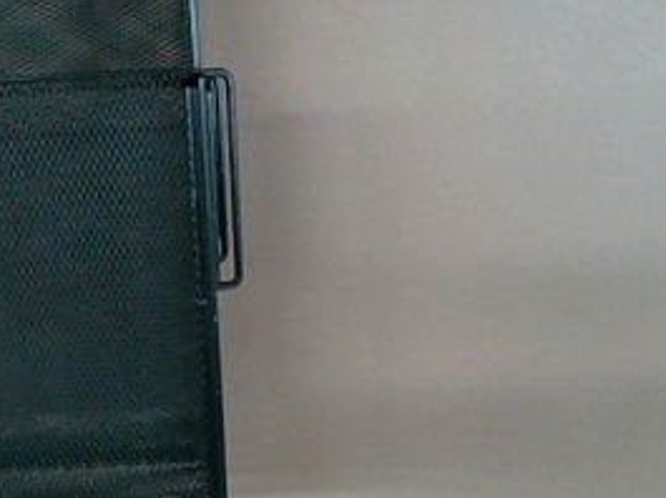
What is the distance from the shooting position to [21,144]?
0.50 metres

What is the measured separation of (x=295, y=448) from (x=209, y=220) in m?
0.21

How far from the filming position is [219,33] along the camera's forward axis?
518 millimetres

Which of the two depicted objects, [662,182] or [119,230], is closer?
[119,230]

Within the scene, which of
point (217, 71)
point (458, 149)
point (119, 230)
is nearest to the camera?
point (217, 71)

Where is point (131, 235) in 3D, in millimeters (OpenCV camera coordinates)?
(-109, -8, 518)

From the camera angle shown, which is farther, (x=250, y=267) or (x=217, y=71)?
(x=250, y=267)

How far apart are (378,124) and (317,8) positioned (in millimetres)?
70

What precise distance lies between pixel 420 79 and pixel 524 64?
0.185 feet

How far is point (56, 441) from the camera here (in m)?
0.53

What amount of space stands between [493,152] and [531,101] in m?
0.03

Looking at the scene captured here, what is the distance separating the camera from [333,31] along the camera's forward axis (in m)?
0.53

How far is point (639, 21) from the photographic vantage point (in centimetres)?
55.7

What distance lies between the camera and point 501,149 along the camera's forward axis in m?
0.56

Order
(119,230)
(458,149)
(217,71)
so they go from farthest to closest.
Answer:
1. (458,149)
2. (119,230)
3. (217,71)

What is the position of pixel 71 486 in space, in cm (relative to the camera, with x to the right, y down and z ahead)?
(-12.6, 11.5, 45.8)

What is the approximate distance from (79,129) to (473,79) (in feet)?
0.70

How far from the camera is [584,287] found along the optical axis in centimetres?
57.8

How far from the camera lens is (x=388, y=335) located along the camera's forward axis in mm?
562

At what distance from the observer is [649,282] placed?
58.4cm

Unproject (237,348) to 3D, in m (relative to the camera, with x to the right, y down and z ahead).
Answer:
(-0.055, 0.056, 0.548)

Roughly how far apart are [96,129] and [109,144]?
1.0 cm
